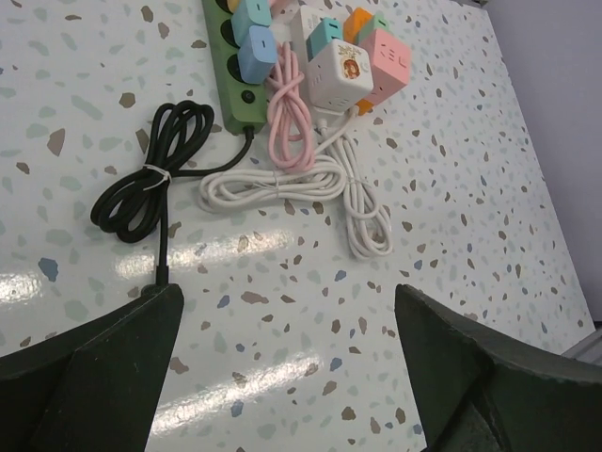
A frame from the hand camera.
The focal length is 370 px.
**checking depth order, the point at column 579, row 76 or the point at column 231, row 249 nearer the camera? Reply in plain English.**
The closer one is the point at column 231, row 249.

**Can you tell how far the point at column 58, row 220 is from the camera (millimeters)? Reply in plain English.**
319 mm or so.

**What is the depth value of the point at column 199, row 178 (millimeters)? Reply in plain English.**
Somewhere near 392 mm.

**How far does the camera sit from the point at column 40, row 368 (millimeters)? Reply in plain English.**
Roughly 69 mm from the viewpoint.

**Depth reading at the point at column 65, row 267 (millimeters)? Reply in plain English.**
Approximately 314 mm.

